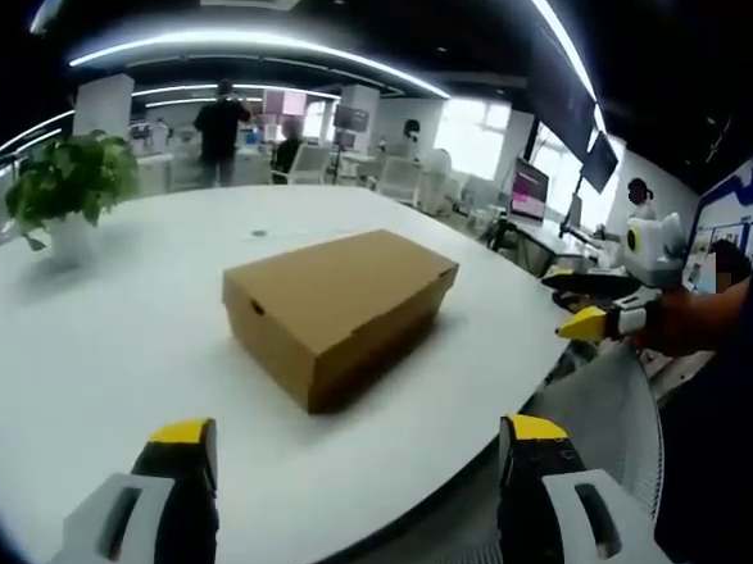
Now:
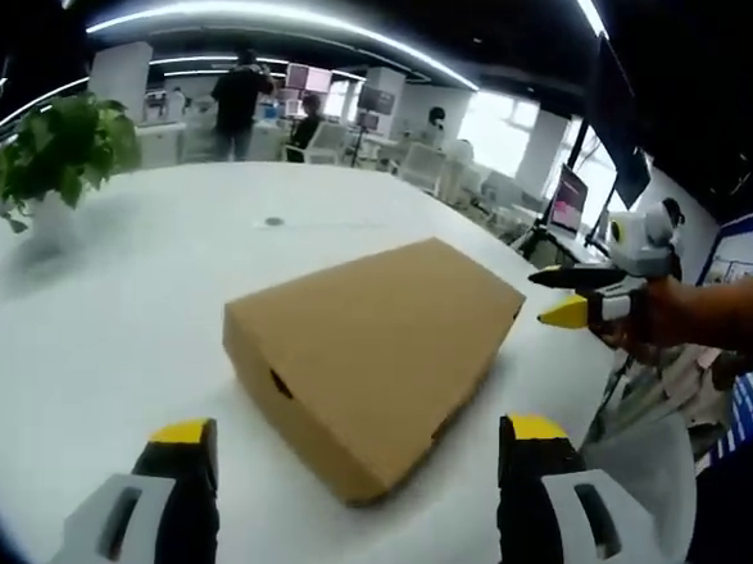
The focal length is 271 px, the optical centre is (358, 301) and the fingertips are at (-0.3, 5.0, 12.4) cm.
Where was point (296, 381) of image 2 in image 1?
[275, 306]
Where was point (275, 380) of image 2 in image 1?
[255, 309]
